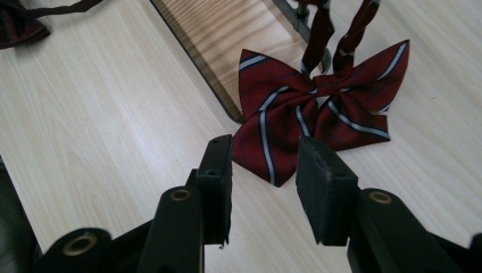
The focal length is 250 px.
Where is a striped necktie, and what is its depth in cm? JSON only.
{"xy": [329, 107], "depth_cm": 19.4}
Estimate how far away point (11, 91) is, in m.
0.271
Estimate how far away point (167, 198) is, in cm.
6.8
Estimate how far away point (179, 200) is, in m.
0.067
